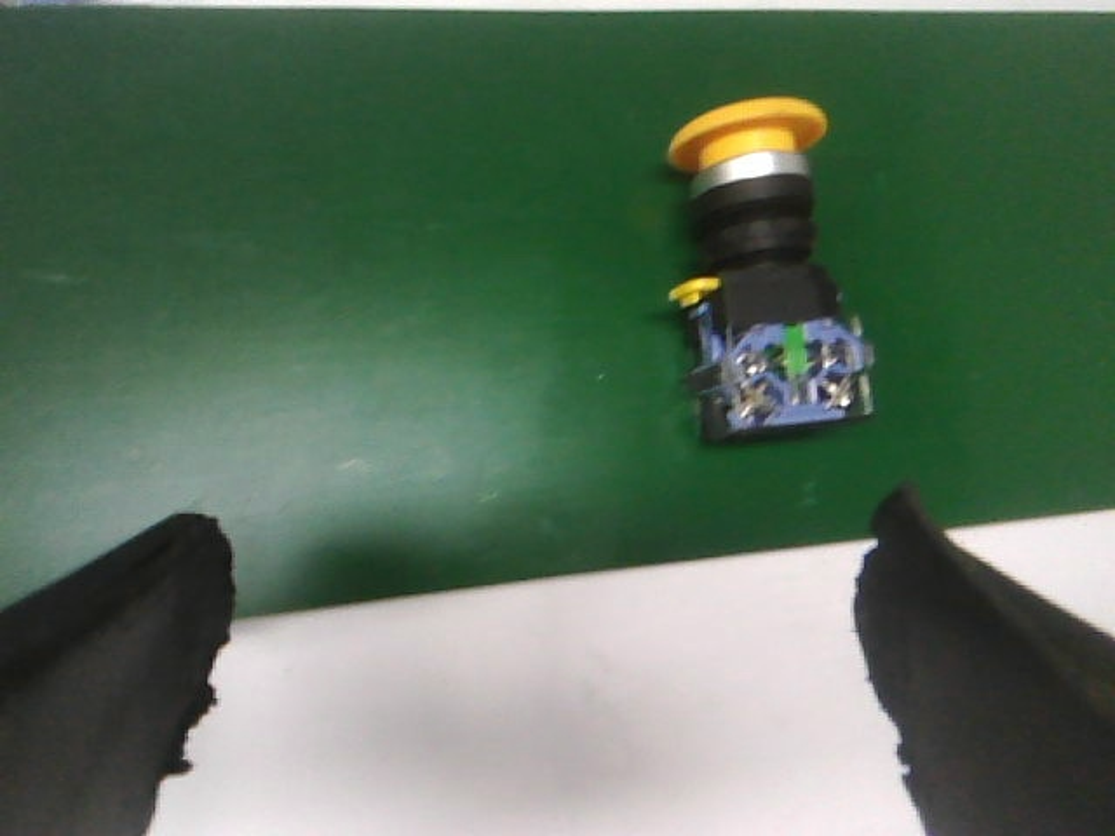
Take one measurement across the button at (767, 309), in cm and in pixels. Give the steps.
True span ≈ 8.2 cm
Opposite edges: (727, 105), (791, 429)
Apparent span = √((791 - 727)² + (429 - 105)²) = 330 px
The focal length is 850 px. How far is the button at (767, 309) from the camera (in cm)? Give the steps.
Depth = focal length × true span / apparent span = 850 × 8.2 / 330 = 21.1 cm
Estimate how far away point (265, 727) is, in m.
0.237
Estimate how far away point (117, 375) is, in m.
0.201
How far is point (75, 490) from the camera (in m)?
0.195
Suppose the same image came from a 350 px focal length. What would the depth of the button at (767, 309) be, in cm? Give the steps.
Depth = focal length × true span / apparent span = 350 × 8.2 / 330 = 8.7 cm
